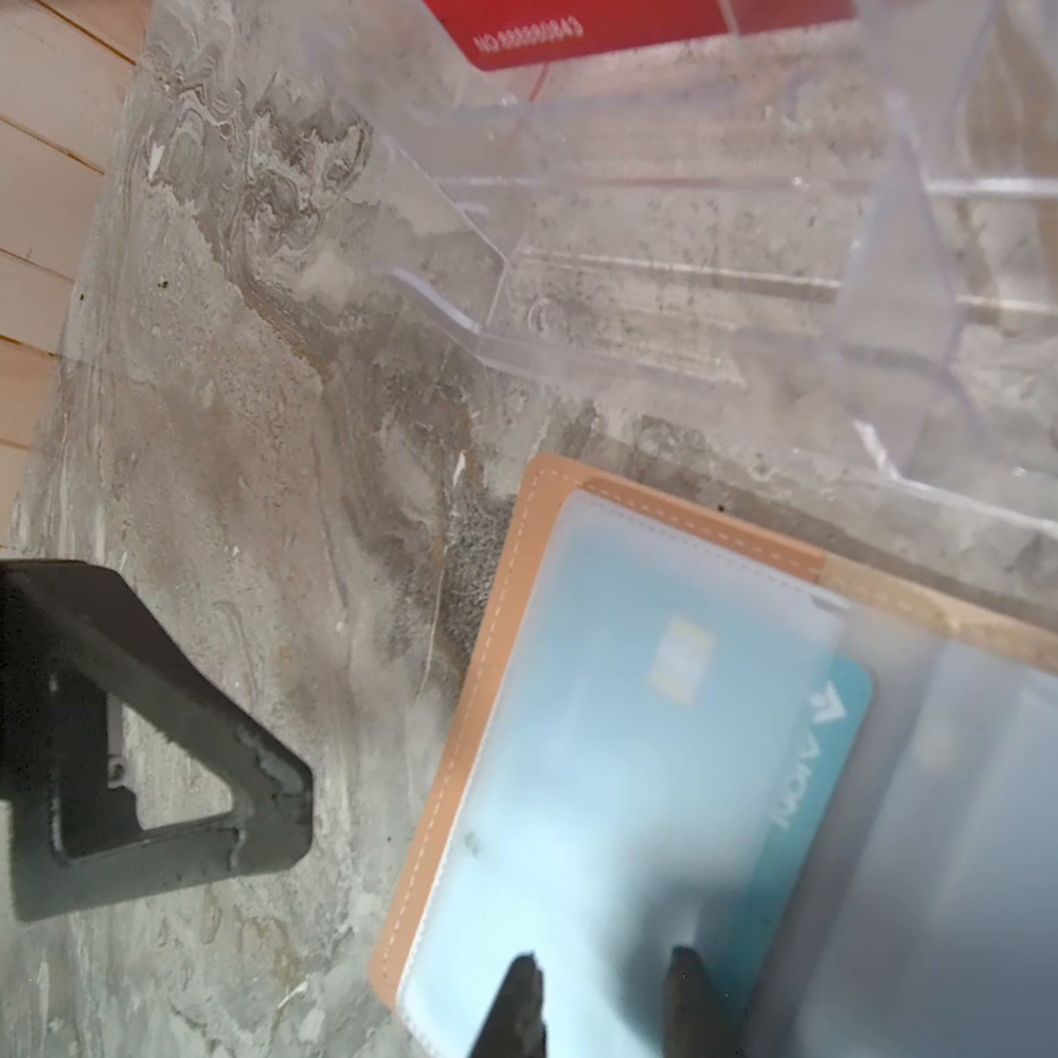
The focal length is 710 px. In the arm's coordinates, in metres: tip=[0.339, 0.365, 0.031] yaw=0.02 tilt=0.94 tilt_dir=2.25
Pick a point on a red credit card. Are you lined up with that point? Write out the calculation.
Red credit card: at (519, 13)
Spot straight below the gripper: (683, 969)
Offset right in the image ≈ -0.003 m
Offset up in the image ≈ 0.136 m
Image right, in the arm's axes = (cos(yaw), sin(yaw)) = (cos(0.02), sin(0.02)) = (1.000, 0.020)
Image up, in the arm's axes = (-sin(yaw), cos(yaw)) = (-0.020, 1.000)
Move = offset right × image right + offset up × image up = -0.003 × (1.000, 0.020) + 0.136 × (-0.020, 1.000) = (-0.006, 0.136) m
New position = tip + move = (0.339, 0.365) + (-0.006, 0.136) = (0.333, 0.501) m
Distance to move = √((-0.006)² + 0.136²) = 0.136 m
Lined up (within 0.02 m)? 0.136 ≥ 0.02, so no
